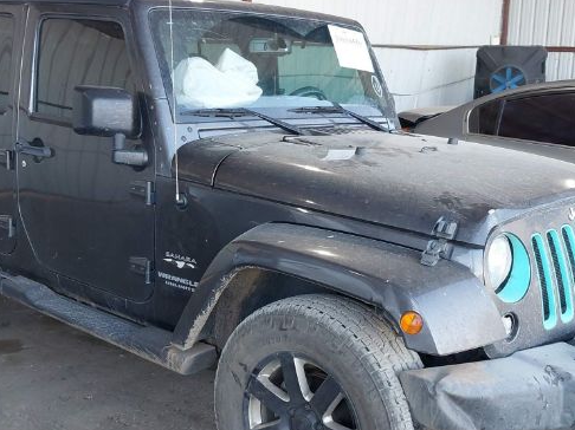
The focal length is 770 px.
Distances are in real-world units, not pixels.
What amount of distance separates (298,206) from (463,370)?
82cm

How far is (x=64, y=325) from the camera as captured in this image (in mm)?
4797

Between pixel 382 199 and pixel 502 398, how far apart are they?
75 centimetres

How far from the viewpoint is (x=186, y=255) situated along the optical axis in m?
3.09

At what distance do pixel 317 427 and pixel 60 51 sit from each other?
211cm

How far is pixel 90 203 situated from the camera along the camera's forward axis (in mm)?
3394

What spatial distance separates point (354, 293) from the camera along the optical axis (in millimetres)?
2341

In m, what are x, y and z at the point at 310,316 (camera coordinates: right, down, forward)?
(0.07, 0.32, 2.45)

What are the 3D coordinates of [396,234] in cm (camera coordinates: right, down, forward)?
(36, 6, 251)

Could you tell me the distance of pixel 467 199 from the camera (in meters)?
2.54

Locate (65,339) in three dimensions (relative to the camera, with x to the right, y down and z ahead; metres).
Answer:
(-1.32, 0.74, 4.53)

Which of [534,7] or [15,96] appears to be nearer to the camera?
[15,96]

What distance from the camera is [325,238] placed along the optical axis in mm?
2572

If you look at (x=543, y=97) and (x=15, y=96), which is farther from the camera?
(x=543, y=97)

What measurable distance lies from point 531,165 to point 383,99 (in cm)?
111

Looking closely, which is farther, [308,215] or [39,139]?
[39,139]

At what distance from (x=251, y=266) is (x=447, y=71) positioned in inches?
595

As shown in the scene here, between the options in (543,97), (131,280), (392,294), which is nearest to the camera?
(392,294)

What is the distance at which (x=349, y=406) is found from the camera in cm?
248

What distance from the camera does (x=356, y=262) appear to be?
238cm

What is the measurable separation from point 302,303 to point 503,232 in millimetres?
694

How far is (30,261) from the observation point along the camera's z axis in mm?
3828

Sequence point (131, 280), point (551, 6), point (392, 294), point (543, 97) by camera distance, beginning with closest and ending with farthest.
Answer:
point (392, 294)
point (131, 280)
point (543, 97)
point (551, 6)
